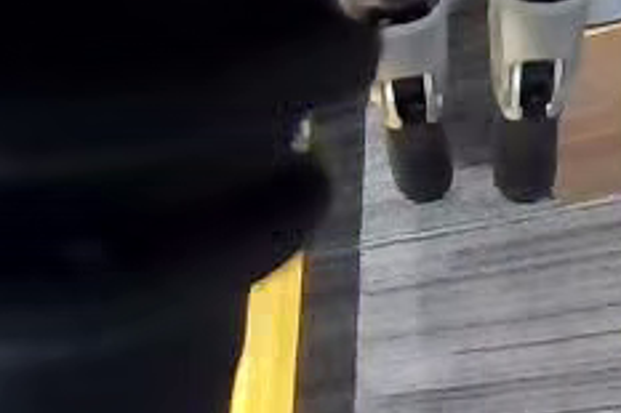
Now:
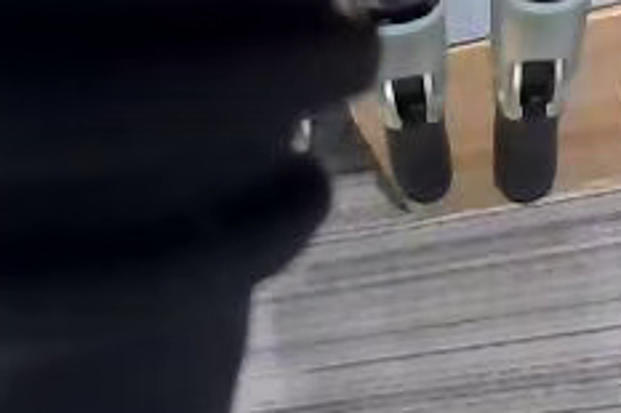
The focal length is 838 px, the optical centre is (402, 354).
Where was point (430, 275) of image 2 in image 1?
[572, 260]
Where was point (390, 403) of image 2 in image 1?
[531, 387]
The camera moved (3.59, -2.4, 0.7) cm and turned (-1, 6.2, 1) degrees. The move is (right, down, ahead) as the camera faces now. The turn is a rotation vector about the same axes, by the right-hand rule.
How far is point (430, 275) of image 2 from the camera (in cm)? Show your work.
Same point in image 1: (572, 260)
Lens distortion: small
With the camera's turn undone = (572, 260) rotated by (1, -6.2, -1) degrees = (478, 245)
Shift in x = 478 - 430 = 48 px
Pixels from centre = 478 - 402 = 76 px
Depth = (focal length * move right - pixels from centre * move ahead) / shift = (838 * 3.59 - 76 * 0.7) / 48 = (3008.42 - 53.2) / 48 = 2955.22 / 48 = 61.6 cm
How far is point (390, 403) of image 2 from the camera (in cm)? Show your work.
Same point in image 1: (531, 387)
Lens distortion: small
With the camera's turn undone = (531, 387) rotated by (1, -6.2, -1) degrees = (440, 371)
Shift in x = 440 - 390 = 50 px
Pixels from centre = 440 - 402 = 38 px
Depth = (focal length * move right - pixels from centre * move ahead) / shift = (838 * 3.59 - 38 * 0.7) / 50 = (3008.42 - 26.6) / 50 = 2981.82 / 50 = 59.6 cm
